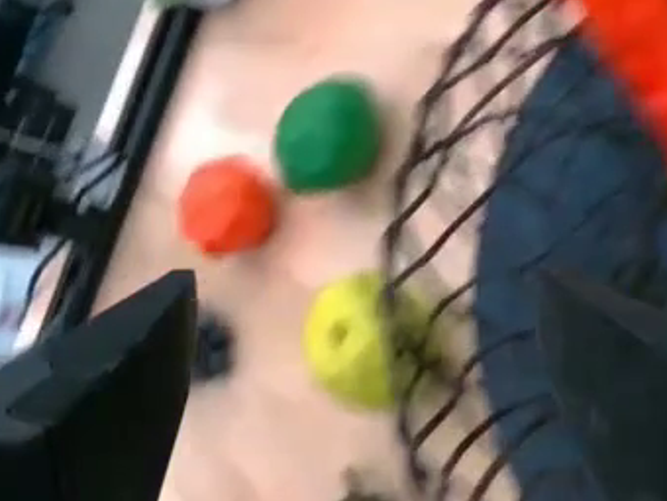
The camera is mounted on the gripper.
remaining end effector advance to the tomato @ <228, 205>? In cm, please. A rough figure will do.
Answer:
It's 34 cm.
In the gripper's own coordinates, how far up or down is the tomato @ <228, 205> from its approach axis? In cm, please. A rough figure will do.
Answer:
You'd move 12 cm down.
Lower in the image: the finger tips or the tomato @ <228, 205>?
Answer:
In the image, the finger tips appear lower than the tomato @ <228, 205>.
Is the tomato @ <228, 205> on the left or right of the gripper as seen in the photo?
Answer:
Left for the tomato @ <228, 205>.
